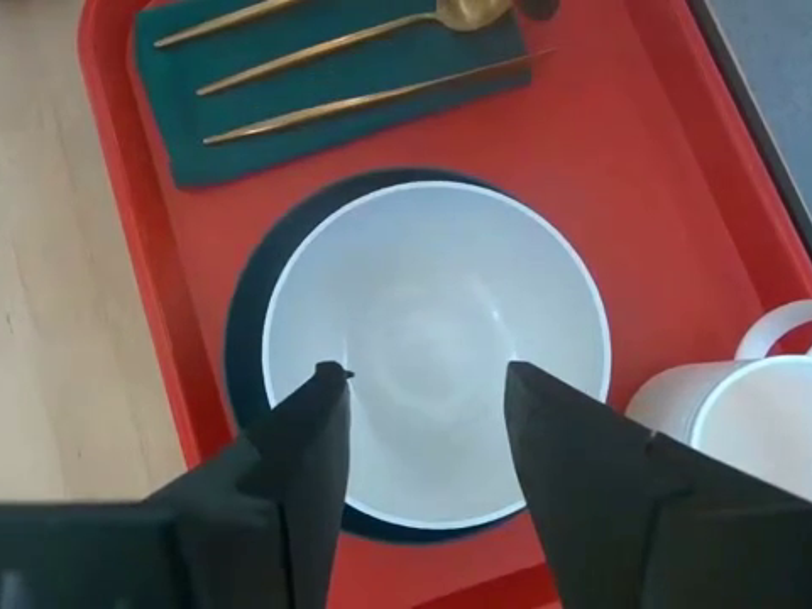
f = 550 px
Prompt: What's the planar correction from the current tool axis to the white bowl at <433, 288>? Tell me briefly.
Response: Go 1.0 in right and 1.6 in down.

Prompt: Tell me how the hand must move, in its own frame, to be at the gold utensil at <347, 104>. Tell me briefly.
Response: You'd move 0.8 in left, 2.0 in up and 10.4 in forward.

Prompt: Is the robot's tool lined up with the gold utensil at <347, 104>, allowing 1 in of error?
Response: no

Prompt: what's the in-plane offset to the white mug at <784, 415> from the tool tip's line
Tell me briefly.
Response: Adjust 6.2 in right and 2.5 in down.

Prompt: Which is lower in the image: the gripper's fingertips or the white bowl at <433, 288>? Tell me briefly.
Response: In the image, the gripper's fingertips appear lower than the white bowl at <433, 288>.

